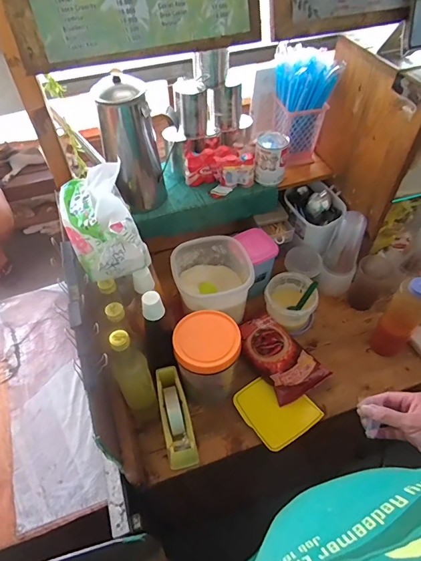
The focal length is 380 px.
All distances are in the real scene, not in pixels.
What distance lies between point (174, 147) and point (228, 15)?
35.3cm

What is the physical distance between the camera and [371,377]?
84.1cm

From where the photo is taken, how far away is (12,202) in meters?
1.95

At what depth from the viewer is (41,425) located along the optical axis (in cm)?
85.7

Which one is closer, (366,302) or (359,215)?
(359,215)

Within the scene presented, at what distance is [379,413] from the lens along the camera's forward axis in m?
0.53

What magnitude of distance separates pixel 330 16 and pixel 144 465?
854 millimetres

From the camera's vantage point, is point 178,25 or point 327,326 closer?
point 178,25

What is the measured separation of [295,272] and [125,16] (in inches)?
23.50

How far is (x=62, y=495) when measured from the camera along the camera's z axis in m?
0.77

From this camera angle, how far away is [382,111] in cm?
74.4

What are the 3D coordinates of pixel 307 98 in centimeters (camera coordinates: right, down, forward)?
(20.9, -39.5, 82.2)

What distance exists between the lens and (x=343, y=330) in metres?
0.91

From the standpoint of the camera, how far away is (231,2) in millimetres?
561

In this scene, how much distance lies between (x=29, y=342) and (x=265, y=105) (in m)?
0.85

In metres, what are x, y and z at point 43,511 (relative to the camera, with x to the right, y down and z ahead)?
(-0.331, 0.458, 0.753)

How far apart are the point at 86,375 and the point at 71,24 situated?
483 mm

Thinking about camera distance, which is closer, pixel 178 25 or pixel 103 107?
pixel 178 25

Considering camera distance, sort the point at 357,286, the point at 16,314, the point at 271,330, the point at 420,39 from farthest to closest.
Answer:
the point at 16,314, the point at 357,286, the point at 271,330, the point at 420,39

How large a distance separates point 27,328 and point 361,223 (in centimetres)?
87.5

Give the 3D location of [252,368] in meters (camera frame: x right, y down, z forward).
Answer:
(0.092, 0.192, 0.820)

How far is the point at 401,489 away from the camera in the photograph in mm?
360

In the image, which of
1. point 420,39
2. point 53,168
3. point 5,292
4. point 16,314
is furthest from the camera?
point 5,292
